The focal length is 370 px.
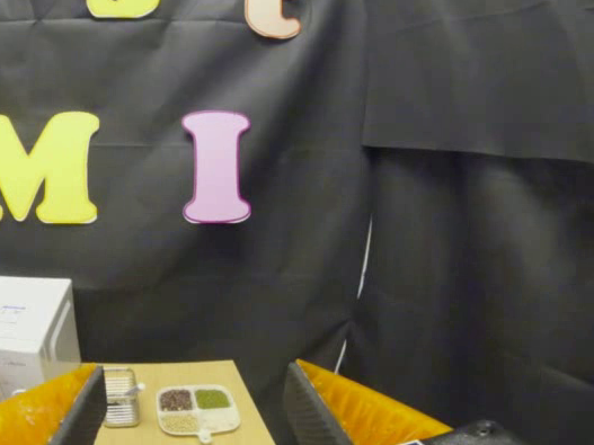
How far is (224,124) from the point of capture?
84.3cm

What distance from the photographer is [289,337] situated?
1.014m

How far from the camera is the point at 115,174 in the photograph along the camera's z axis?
0.762 metres

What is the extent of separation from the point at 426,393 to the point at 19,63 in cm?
140.2

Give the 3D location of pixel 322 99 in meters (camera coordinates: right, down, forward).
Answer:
(0.089, -0.375, 0.936)

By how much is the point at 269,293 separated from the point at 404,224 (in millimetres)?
415

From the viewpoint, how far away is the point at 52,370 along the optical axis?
449 mm

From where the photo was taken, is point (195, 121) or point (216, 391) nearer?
point (216, 391)

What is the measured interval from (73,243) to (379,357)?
90.5 cm

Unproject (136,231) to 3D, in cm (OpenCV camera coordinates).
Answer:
(-38.4, 2.4, 80.3)

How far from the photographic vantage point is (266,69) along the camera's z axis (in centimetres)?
86.2

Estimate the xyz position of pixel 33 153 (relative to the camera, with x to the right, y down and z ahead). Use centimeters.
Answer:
(-61.4, -19.9, 67.1)

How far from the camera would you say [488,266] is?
27.25 inches

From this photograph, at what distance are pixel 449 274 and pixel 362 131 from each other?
1.601 ft

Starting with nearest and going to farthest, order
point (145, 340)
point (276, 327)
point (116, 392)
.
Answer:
1. point (116, 392)
2. point (145, 340)
3. point (276, 327)

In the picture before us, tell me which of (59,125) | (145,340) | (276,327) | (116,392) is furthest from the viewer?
(276,327)

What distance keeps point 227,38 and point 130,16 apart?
10.34 inches

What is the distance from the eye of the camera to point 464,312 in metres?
0.736

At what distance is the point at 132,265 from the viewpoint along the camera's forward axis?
0.810m

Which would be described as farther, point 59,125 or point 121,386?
point 59,125

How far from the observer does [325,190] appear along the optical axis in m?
0.969

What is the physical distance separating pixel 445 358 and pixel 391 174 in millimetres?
544

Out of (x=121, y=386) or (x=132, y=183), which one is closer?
(x=121, y=386)
